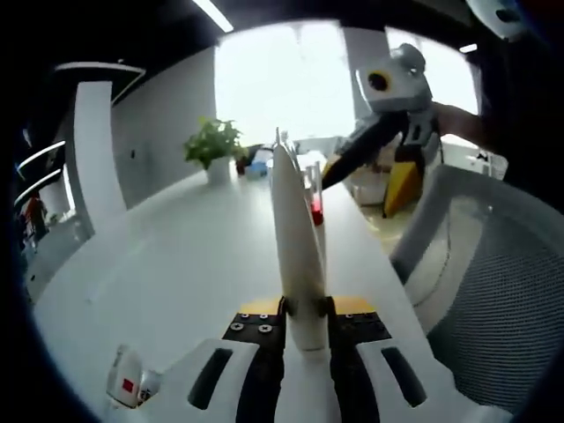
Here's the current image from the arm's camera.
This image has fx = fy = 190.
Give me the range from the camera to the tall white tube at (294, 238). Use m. around 0.086 m
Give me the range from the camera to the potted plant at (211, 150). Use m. around 0.821 m
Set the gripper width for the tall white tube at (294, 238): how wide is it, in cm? around 2.0 cm
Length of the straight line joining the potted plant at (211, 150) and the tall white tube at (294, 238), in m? around 0.924 m
